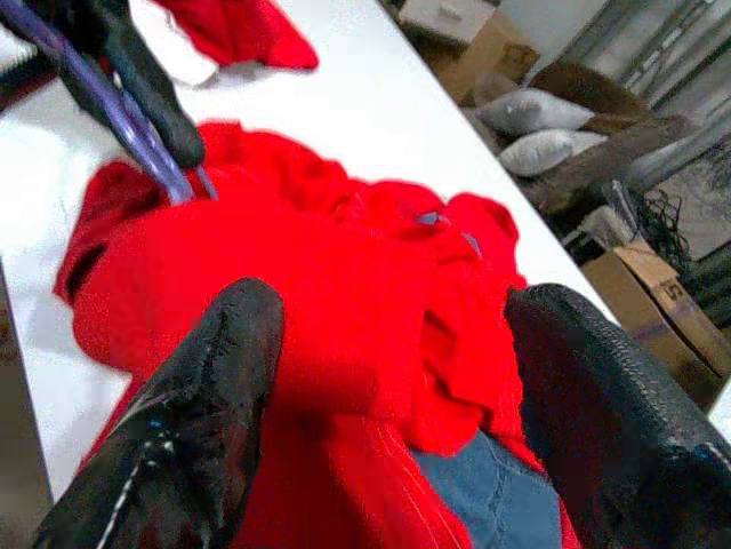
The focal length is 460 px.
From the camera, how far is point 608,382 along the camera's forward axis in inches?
2.60

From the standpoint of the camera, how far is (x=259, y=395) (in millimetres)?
79

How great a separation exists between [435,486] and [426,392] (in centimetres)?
5.7

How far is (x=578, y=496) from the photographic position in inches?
2.78

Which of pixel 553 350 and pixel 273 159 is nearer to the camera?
pixel 553 350

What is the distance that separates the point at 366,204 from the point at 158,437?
0.32 meters

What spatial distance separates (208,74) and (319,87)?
16.8 cm

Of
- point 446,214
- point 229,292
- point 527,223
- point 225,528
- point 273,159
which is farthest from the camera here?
point 527,223

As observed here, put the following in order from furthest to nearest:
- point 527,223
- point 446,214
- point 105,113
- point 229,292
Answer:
point 527,223 > point 446,214 > point 105,113 > point 229,292

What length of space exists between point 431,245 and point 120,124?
267 millimetres

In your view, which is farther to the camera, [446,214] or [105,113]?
[446,214]

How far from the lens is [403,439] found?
0.27m

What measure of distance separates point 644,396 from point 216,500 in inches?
2.35

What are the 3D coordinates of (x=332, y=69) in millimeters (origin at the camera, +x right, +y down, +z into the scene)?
(-47, -300, 679)

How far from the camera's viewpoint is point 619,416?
63 mm

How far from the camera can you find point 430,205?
0.56 metres

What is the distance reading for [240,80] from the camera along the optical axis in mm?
544

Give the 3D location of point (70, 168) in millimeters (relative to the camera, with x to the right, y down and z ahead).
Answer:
(-232, -81, 359)

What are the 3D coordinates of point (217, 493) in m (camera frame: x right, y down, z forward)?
(-0.020, 0.030, 0.062)

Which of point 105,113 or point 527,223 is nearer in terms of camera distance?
point 105,113

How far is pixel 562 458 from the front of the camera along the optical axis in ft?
0.25

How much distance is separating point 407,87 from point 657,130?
0.87m

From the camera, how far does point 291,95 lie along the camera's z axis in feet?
1.91
